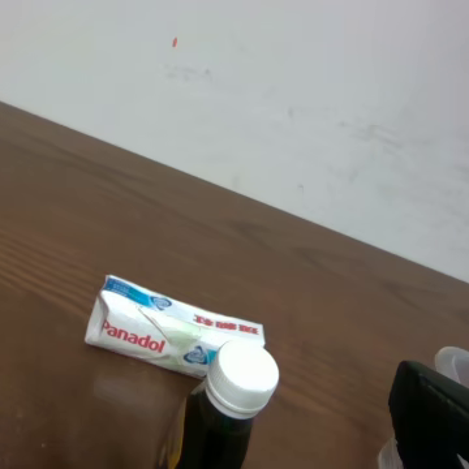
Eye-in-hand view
Prompt: fingertips to the white cap, forward component along the approach axis only?
a. 66 millimeters
b. 139 millimeters
Response: a. 66 millimeters

Prompt: What's the left-right separation from the fingertips to the white cap?
a. 28 millimeters to the left
b. 28 millimeters to the right
Response: b. 28 millimeters to the right

